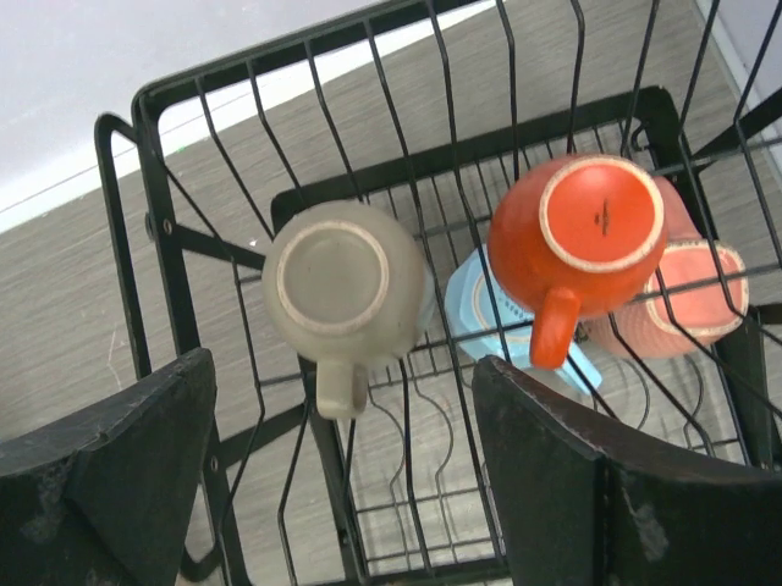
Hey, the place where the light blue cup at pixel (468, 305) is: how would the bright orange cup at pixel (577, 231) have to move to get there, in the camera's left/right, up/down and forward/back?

left: 9 mm, then down: 26 mm, then forward: 121 mm

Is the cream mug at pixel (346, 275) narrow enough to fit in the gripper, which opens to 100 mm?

yes

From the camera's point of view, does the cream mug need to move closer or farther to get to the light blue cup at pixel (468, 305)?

farther

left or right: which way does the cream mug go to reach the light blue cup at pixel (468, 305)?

right

